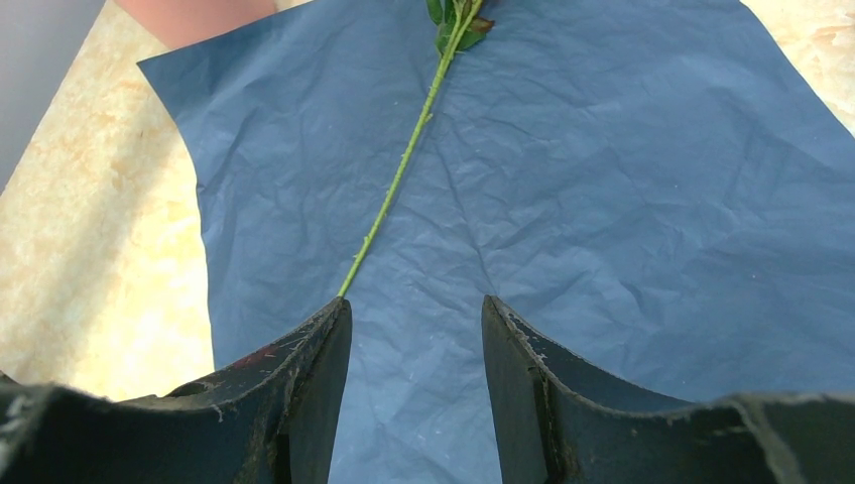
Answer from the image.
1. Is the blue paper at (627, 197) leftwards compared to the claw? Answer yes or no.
No.
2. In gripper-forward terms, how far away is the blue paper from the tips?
Approximately 6.1in.
